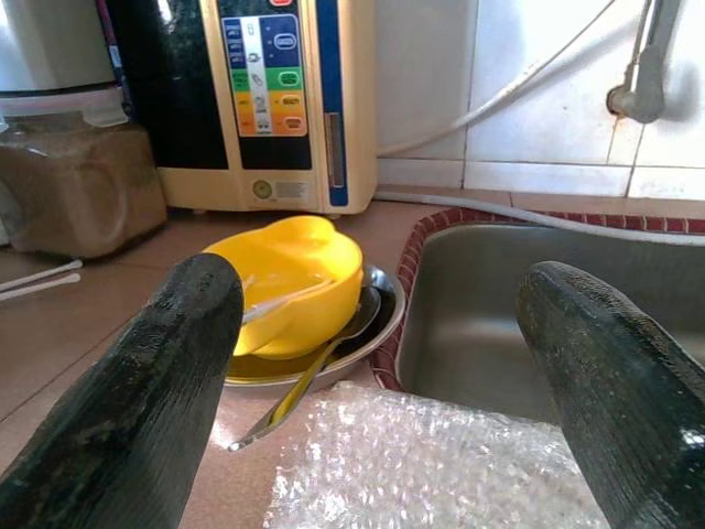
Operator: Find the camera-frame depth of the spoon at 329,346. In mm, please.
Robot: 255
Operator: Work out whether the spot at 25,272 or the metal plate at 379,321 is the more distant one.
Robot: spot at 25,272
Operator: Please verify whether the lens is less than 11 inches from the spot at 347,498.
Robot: yes
